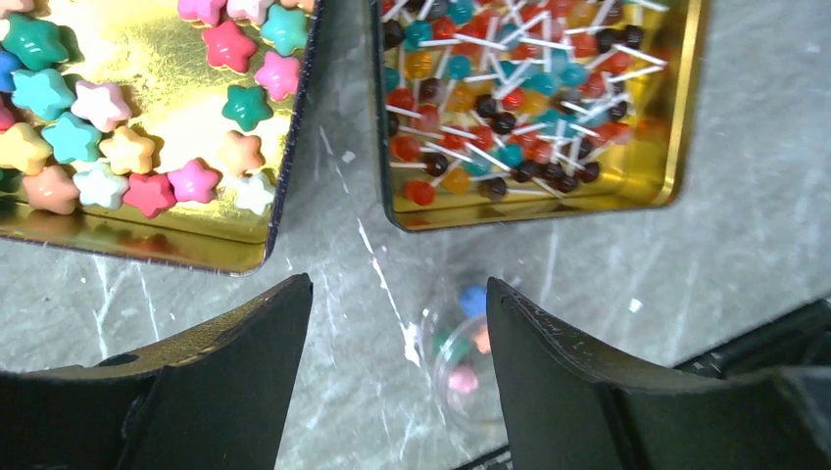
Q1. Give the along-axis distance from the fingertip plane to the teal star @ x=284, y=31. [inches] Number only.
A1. 5.0

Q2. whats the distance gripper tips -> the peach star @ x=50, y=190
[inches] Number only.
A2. 7.4

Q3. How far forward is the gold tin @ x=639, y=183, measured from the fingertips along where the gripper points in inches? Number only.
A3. 4.5

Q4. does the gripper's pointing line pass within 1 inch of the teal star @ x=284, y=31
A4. no

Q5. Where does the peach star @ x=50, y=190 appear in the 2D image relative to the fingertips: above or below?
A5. above

